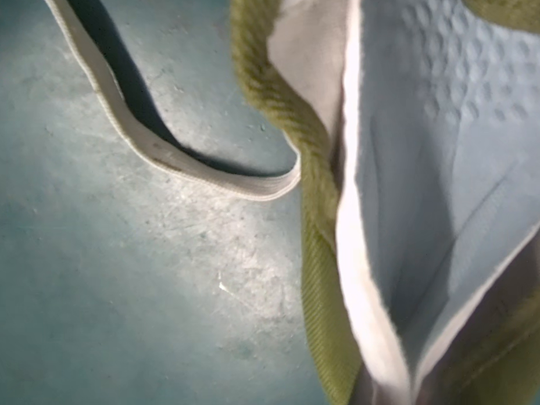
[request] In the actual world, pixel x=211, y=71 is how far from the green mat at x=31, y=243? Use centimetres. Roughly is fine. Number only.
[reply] 10
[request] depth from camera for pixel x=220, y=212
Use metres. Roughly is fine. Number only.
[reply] 0.16
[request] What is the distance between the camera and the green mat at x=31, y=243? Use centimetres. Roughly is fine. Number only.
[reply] 18
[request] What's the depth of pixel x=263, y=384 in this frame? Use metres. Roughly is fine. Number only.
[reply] 0.18
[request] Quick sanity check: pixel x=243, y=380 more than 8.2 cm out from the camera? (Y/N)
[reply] Y
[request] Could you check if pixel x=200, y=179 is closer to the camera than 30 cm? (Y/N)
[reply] Y
